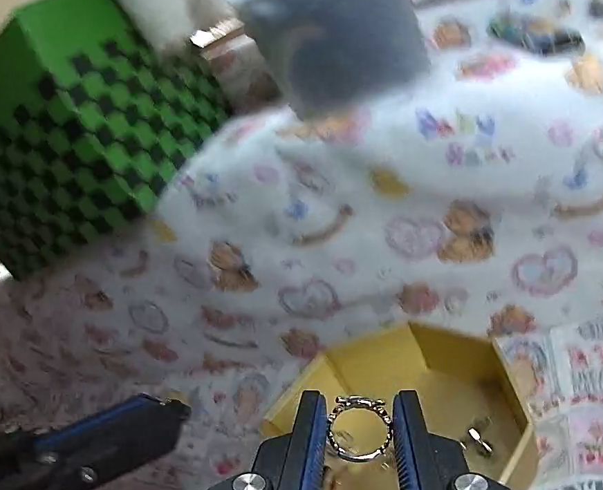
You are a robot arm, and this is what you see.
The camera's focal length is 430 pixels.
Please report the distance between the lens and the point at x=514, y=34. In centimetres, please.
17.6
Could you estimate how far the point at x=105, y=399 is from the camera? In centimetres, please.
35.3
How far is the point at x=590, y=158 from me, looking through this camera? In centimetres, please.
14.4
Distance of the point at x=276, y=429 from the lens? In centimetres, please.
20.1
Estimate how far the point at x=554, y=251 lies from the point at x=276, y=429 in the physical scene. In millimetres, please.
167
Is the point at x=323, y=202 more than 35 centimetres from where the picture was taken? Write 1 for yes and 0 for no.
0
